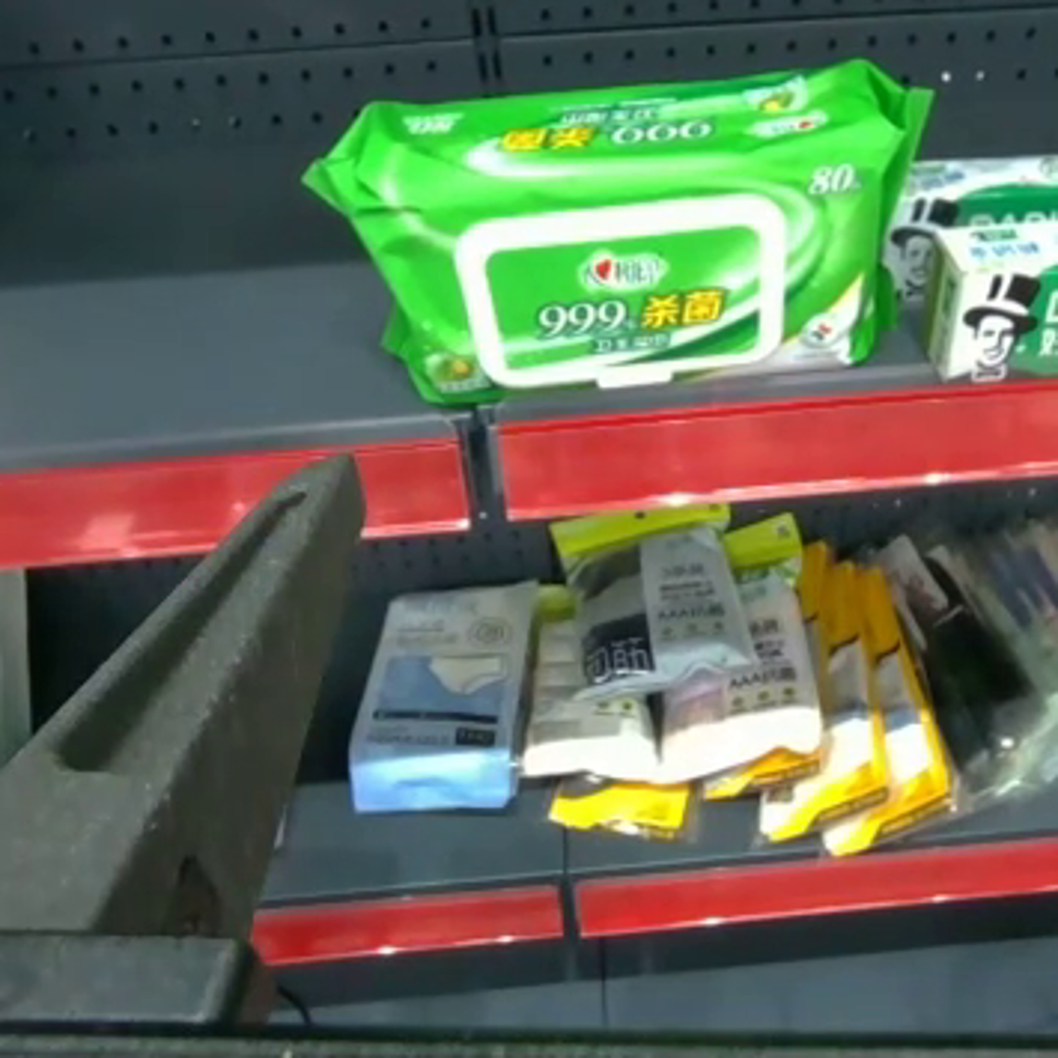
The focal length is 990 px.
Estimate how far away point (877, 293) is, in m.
0.397
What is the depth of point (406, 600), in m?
0.811
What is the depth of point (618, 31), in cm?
56.8
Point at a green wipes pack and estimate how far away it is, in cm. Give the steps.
Location: (621, 236)
Edge pixels: (374, 257), (885, 215)
Apparent size = √((885 - 374)² + (257 - 215)²) = 513 px
True size ≈ 17.9 cm
Depth = focal length · true size / apparent size = 990 · 17.9 / 513 = 34.5 cm
